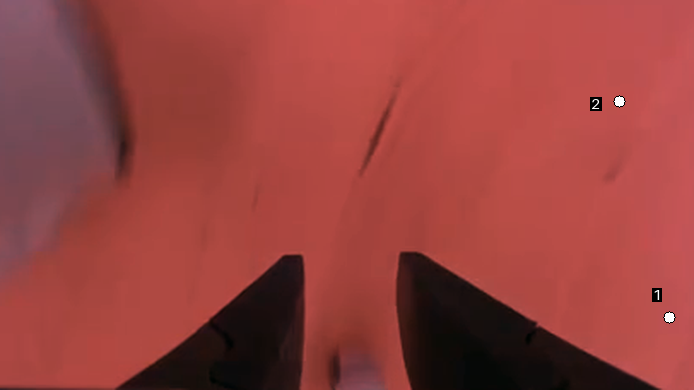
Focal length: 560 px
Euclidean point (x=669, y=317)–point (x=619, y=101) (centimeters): 9.2
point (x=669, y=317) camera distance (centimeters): 24.6
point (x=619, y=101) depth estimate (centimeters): 24.1
